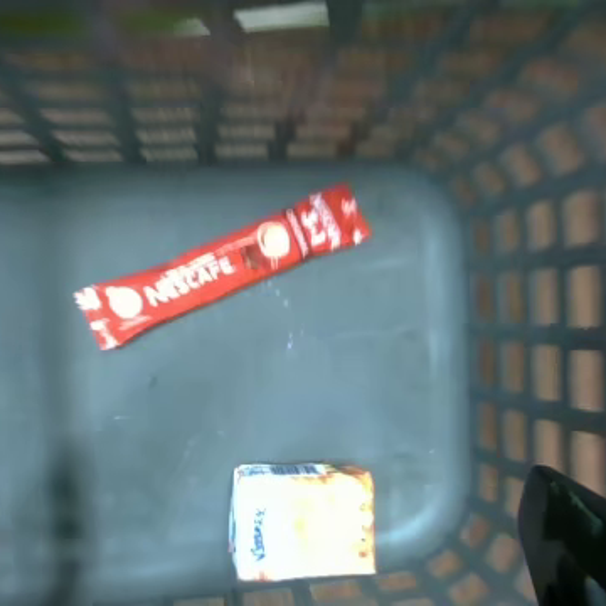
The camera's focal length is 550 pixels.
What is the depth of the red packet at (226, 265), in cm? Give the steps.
Real size ≈ 15.9 cm
Opposite edges: (88, 322), (359, 211)
Size in the image = √((359 - 88)² + (322 - 211)²) = 293 px
Distance from the camera = focal length · real size / size in the image = 550 · 15.9 / 293 = 29.8 cm
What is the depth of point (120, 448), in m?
0.296
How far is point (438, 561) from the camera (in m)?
0.299
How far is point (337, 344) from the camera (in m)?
0.311
